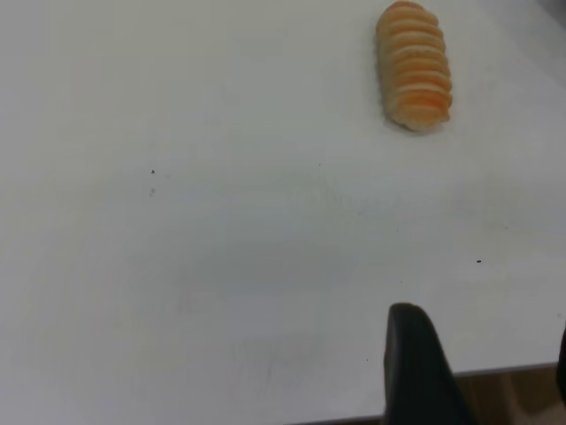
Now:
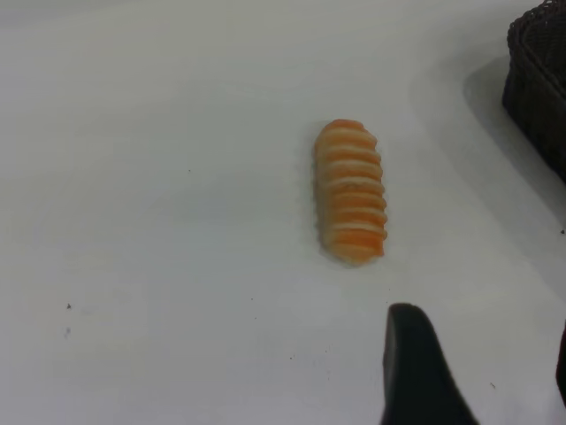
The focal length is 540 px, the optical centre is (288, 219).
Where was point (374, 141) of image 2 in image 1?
[435, 20]
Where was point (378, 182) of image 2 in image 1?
[441, 52]
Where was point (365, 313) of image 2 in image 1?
[432, 176]
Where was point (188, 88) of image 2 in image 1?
out of view
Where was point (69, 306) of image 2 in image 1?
[153, 172]
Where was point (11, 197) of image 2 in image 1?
[98, 85]
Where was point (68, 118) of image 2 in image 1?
[146, 21]
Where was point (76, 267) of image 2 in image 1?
[157, 141]
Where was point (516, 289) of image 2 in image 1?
out of view
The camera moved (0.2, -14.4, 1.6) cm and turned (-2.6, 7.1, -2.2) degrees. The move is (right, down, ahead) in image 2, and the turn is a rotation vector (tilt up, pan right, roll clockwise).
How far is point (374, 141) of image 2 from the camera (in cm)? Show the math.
In image 1: (435, 20)
Lens distortion: small
With the camera's turn undone = (435, 20) rotated by (2.6, -7.1, 2.2) degrees = (375, 2)
Shift in y = 2 - 141 = -139 px
Pixels from centre = 2 - 219 = -217 px
Depth = (focal length * move down - pixels from centre * move ahead) / shift = (540 * (-14.4) - (-217) * 1.6) / (-139) = (-7776 - (-347.2)) / (-139) = -7428.8 / (-139) = 53.4 cm
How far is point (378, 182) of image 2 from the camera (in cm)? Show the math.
In image 1: (441, 52)
Lens distortion: small
With the camera's turn undone = (441, 52) rotated by (2.6, -7.1, 2.2) degrees = (379, 34)
Shift in y = 34 - 182 = -148 px
Pixels from centre = 34 - 219 = -185 px
Depth = (focal length * move down - pixels from centre * move ahead) / shift = (540 * (-14.4) - (-185) * 1.6) / (-148) = (-7776 - (-296)) / (-148) = -7480 / (-148) = 50.5 cm
